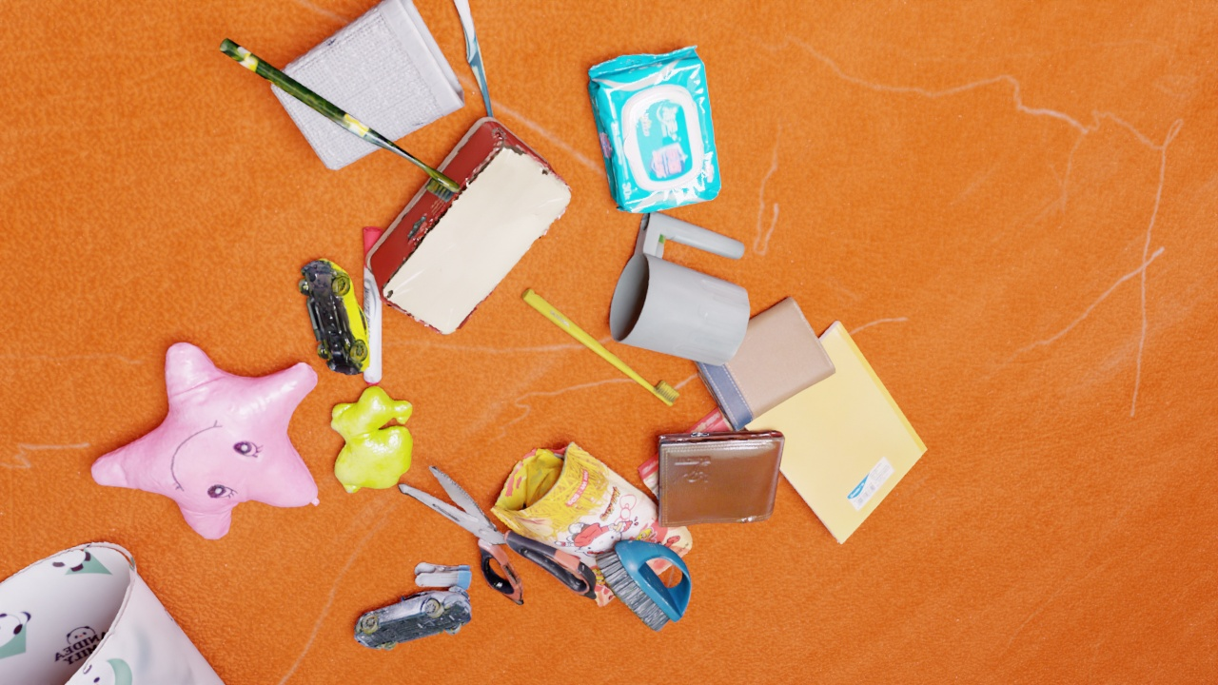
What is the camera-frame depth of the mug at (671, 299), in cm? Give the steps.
Opposite edges: (620, 274), (749, 317)
Actual span across the line of sight: about 12.3 cm
Span in pixels = sqrt((749 - 620)^2 + (317 - 274)^2) = 136 px
Focal length: about 870 px
Depth = focal length * actual span / span in pixels = 870 * 12.3 / 136 = 78.7 cm
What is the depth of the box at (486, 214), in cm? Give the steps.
Opposite edges: (533, 150), (398, 309)
Actual span across the line of sight: about 17.2 cm
Span in pixels = sqrt((533 - 398)^2 + (309 - 150)^2) = 209 px
Depth = focal length * actual span / span in pixels = 870 * 17.2 / 209 = 71.6 cm
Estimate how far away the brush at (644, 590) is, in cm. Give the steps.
Opposite edges: (615, 544), (684, 612)
Actual span across the line of sight: about 9.7 cm
Span in pixels = sqrt((684 - 615)^2 + (612 - 544)^2) = 97 px
Depth = focal length * actual span / span in pixels = 870 * 9.7 / 97 = 87.0 cm
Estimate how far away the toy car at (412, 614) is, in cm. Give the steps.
Opposite edges: (354, 633), (470, 605)
Actual span across the line of sight: about 12.2 cm
Span in pixels = sqrt((470 - 354)^2 + (633 - 605)^2) = 119 px
Depth = focal length * actual span / span in pixels = 870 * 12.2 / 119 = 89.2 cm
